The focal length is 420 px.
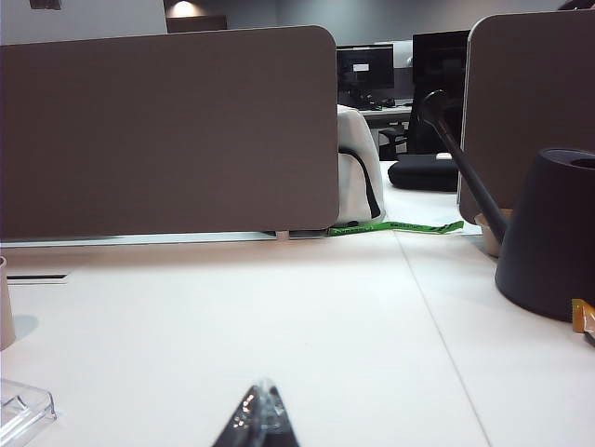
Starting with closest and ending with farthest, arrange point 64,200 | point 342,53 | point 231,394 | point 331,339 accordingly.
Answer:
point 231,394, point 331,339, point 64,200, point 342,53

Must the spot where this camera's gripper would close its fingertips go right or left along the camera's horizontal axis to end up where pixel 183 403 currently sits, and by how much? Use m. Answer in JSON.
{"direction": "left", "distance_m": 0.095}

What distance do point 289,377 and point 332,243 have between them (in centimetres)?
34.7

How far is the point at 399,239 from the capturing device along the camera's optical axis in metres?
0.72

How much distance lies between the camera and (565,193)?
44.7 cm

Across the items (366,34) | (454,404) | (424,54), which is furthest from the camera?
(366,34)

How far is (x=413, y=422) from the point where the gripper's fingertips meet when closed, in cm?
29.0

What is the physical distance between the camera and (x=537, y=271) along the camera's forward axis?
1.571 ft

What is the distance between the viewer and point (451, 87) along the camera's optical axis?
104.38 inches

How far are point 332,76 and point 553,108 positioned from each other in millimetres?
336

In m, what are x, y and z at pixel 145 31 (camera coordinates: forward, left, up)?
(2.221, 0.822, 0.997)

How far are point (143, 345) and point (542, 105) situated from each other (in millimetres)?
642

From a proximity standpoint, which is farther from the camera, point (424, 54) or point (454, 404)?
point (424, 54)

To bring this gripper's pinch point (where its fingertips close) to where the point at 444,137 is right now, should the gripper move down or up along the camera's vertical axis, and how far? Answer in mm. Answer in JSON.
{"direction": "up", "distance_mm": 167}

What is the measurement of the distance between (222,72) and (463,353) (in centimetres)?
51.4

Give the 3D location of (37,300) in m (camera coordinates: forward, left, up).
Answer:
(0.573, 0.358, -0.105)

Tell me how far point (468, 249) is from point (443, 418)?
1.246ft

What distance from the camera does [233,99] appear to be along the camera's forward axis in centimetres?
66.7

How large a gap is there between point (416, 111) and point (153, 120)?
7.933 ft

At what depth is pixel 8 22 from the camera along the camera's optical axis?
163.9 cm

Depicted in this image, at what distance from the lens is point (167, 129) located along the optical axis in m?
0.69

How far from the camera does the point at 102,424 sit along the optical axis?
1.159 feet

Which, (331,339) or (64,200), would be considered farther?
(64,200)

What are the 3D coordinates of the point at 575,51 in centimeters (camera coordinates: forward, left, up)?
(61.0, -39.2, 24.5)

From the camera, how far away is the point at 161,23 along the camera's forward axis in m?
2.31

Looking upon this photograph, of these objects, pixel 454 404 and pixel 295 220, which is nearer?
pixel 454 404

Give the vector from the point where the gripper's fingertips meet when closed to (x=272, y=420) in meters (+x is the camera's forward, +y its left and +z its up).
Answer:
(0.250, 0.016, -0.124)
